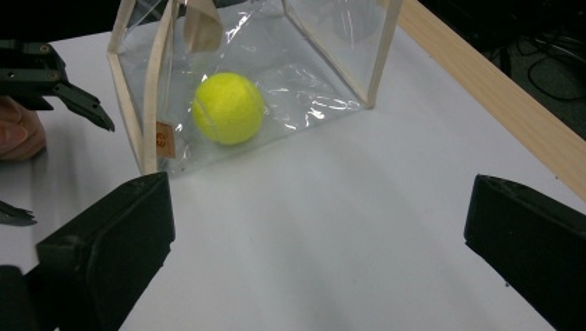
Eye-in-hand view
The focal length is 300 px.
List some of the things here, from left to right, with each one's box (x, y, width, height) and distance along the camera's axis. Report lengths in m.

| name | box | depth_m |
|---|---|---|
| clear plastic bag | [109, 0, 290, 174] | 0.376 |
| yellow tennis ball | [192, 72, 72, 73] | 0.254 |

